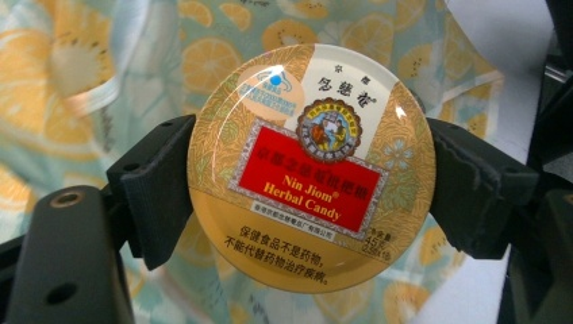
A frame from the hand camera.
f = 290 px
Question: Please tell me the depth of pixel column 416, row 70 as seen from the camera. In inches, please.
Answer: 8.3

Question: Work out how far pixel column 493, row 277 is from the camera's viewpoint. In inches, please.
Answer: 8.2

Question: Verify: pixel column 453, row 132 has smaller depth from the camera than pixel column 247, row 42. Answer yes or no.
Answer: Yes

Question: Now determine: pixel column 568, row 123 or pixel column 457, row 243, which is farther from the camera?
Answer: pixel column 568, row 123

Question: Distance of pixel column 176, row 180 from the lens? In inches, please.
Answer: 3.0

